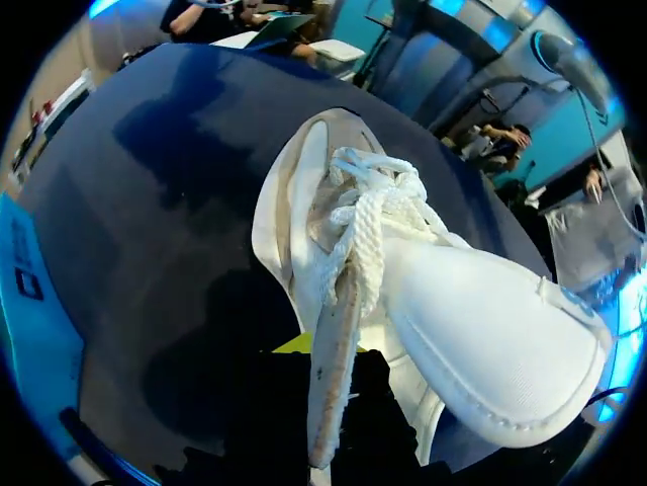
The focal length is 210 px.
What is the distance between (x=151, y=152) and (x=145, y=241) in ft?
0.471

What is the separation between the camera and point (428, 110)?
1.841 ft

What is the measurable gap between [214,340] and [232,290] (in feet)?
0.182

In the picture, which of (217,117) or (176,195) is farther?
(217,117)

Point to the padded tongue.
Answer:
[485,344]

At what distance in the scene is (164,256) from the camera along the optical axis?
18.8 cm

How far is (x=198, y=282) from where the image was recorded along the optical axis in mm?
192

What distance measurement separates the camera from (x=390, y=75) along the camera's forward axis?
526mm

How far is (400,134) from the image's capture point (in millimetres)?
341

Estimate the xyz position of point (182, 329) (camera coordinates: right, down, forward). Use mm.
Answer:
(-141, 82, 173)

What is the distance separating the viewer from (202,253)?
20.1 cm

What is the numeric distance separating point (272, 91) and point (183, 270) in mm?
329

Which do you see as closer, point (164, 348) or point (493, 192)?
point (164, 348)

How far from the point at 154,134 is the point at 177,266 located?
9.15 inches

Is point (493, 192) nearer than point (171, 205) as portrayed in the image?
No

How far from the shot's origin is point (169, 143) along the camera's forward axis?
22.6 centimetres

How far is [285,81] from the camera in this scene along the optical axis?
320 millimetres

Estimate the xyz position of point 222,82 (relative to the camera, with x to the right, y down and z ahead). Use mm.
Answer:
(-190, -320, 288)

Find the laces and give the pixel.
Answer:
[369,218]
